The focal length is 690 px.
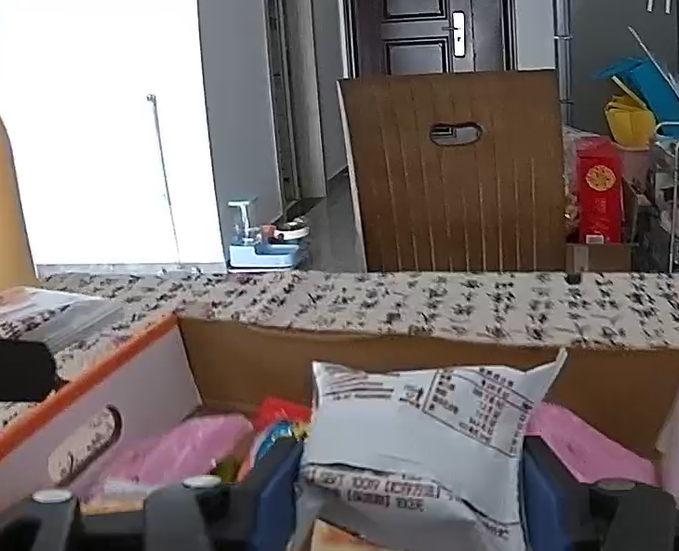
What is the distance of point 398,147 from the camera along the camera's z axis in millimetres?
1177

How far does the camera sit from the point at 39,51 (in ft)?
9.29

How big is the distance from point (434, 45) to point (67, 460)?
4594mm

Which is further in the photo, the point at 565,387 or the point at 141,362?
the point at 141,362

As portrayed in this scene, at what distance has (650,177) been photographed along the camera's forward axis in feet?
7.19

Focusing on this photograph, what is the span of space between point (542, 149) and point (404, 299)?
2.186 feet

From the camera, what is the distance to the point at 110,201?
3.00 metres

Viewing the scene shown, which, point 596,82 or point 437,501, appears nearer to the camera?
point 437,501

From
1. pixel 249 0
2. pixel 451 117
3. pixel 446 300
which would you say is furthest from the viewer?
pixel 249 0

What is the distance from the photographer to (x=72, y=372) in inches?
21.27

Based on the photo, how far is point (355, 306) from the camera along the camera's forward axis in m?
0.62

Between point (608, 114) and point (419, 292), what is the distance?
7.269 feet

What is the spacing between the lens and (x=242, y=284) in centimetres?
71.2

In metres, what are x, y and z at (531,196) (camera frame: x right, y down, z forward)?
(0.337, -0.141, 1.186)

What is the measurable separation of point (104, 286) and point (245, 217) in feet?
7.61

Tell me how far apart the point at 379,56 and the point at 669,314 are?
4.39m

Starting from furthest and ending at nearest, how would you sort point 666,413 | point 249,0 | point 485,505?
point 249,0 → point 666,413 → point 485,505

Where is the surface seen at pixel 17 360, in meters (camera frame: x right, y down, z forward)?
(-0.075, 0.019, 0.147)

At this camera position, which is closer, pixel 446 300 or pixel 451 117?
pixel 446 300

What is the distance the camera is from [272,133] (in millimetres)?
3572

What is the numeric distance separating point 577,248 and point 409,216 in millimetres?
746

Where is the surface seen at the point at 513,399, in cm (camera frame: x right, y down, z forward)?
(3.6, 2.6, 13.8)

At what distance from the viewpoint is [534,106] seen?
3.849 feet
